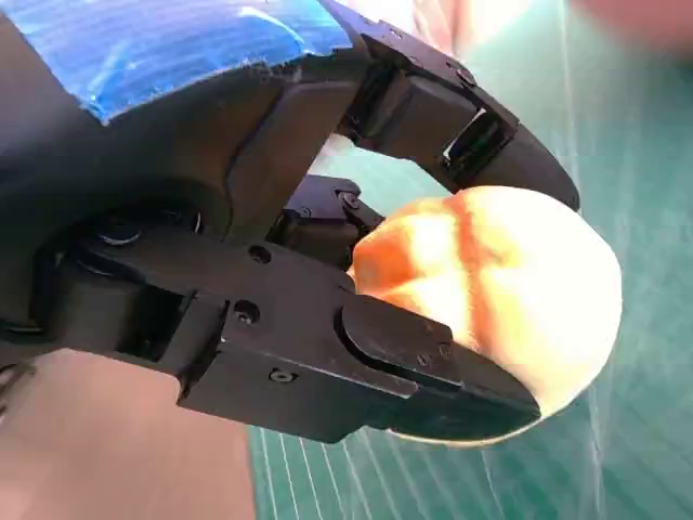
Prompt: Depth of point (546, 477) from the viewer?
Response: Maybe 13.1 centimeters.

Prompt: Is point (69, 321) or point (495, 497) the nearer one?
Response: Point (69, 321) is the nearer one.

Prompt: how about point (622, 427), is it farther than 32 centimeters from the camera
Answer yes or no.
Response: No.

Prompt: Roughly how much farther back than point (606, 403) is point (691, 216)?
Response: Roughly 2.8 centimeters.

Prompt: Tell me the distance between the camera and point (236, 103).
Response: About 6.0 centimeters.

